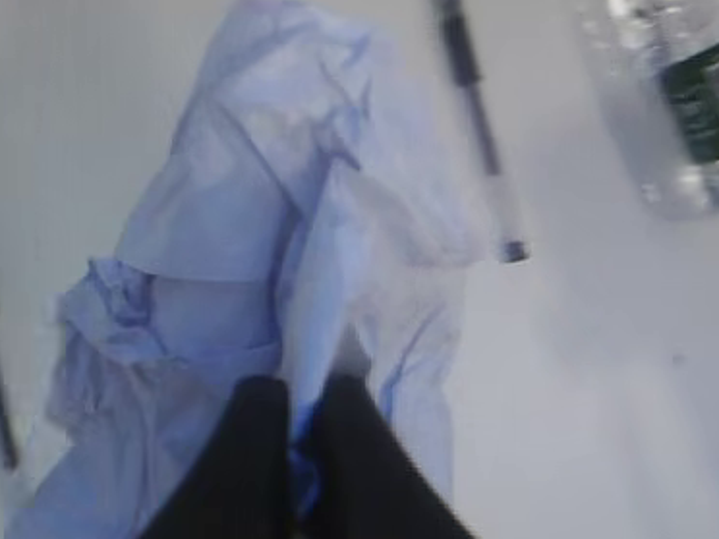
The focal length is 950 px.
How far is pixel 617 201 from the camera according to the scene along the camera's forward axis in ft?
1.55

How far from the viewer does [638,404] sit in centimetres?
45.6

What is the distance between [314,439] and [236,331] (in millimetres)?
37

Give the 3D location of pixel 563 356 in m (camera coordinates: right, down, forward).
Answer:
(0.090, 0.038, 0.436)

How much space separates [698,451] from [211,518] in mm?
428

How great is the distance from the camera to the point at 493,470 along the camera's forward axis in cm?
40.2

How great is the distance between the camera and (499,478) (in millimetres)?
403

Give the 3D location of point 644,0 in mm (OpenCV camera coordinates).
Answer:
(145, -138, 494)

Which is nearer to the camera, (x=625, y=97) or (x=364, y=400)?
(x=364, y=400)

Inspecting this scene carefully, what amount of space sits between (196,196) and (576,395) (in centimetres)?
32.7

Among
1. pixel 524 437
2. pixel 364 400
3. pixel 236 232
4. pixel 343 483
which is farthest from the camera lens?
pixel 524 437

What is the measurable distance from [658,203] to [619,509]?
151mm

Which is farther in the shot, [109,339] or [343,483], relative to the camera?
[109,339]

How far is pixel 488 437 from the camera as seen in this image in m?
0.40

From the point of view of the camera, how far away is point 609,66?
0.49 metres

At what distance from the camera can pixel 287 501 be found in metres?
0.09

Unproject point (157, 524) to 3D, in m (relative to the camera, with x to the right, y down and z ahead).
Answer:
(-0.018, 0.023, 0.087)

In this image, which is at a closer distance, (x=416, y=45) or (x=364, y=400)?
(x=364, y=400)

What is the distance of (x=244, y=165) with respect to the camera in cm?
13.8

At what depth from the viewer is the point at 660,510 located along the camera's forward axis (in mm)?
451

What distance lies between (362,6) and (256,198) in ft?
0.95

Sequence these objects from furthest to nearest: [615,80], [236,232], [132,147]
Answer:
[615,80], [132,147], [236,232]

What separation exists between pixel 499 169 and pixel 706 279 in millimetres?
137
